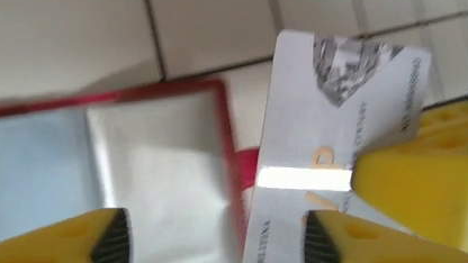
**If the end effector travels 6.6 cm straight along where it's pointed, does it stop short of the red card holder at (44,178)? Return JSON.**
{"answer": true}

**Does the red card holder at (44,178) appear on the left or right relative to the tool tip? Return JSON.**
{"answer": "left"}

